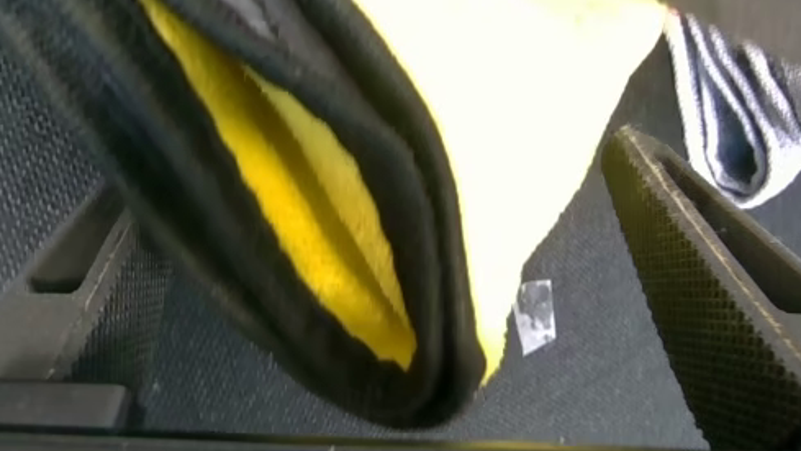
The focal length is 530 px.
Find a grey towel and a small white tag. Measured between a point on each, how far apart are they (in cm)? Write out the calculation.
Grey towel: pixel (769, 120), depth: about 20.0 cm
Small white tag: pixel (534, 315), depth: about 17.9 cm
Gap across the image: about 12.1 cm
Depth gap = 20.0 - 17.9 = 2.1 cm
Distance = sqrt(gap across the image^2 + depth gap^2) = sqrt(12.1^2 + 2.1^2) = 12.3 cm
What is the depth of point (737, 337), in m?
0.078
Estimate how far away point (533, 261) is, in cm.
17.7
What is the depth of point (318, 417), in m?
0.146
